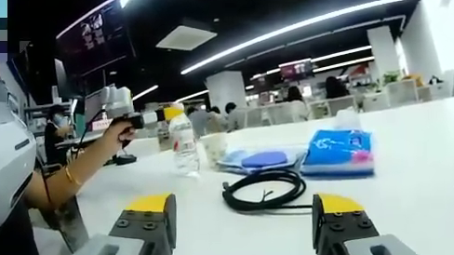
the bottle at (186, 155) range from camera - 17.1 in
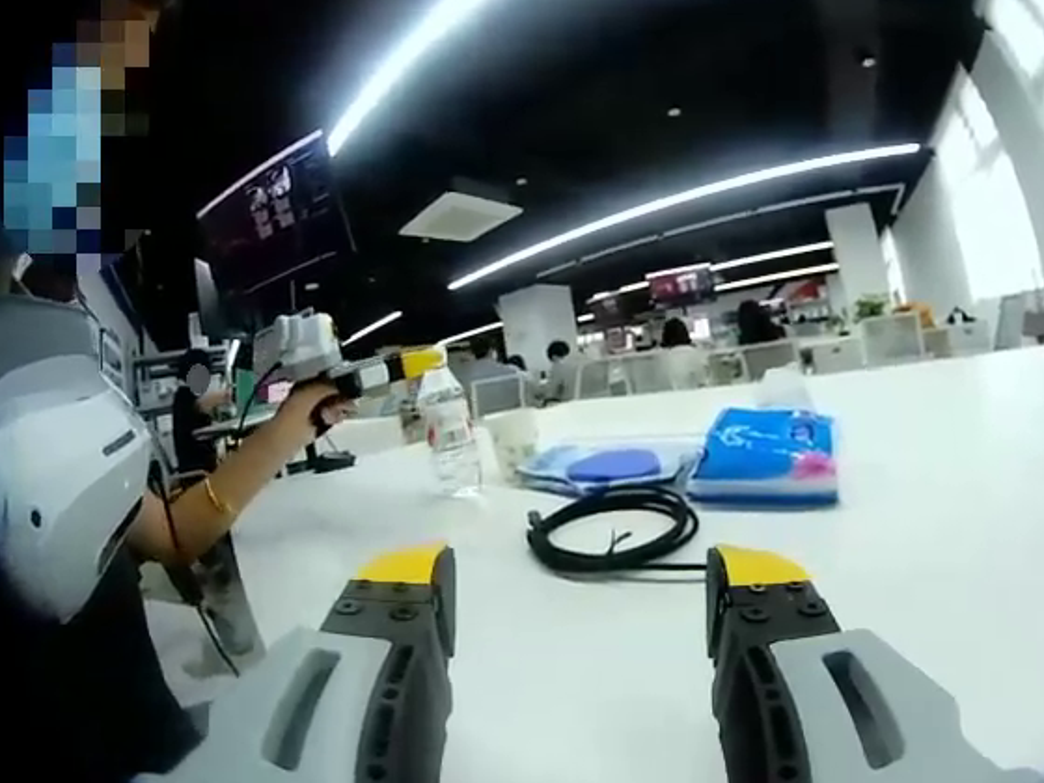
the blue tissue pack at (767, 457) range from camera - 11.4 in
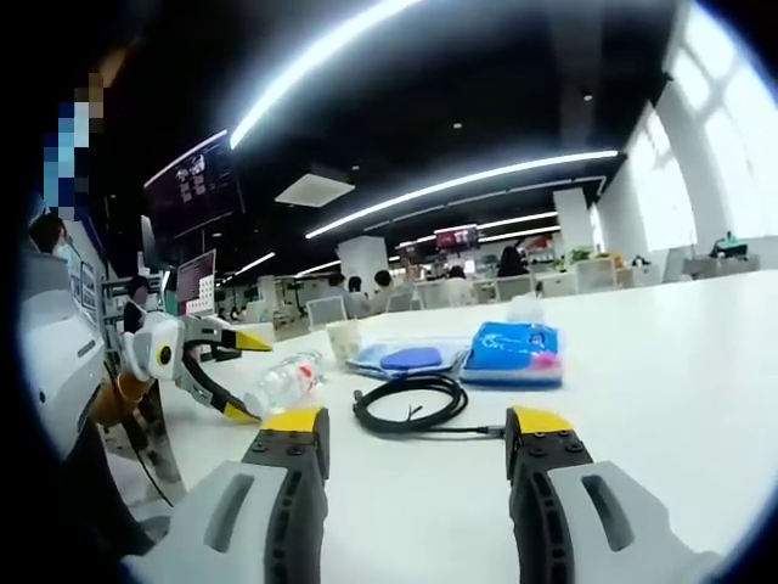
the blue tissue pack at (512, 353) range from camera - 11.6 in
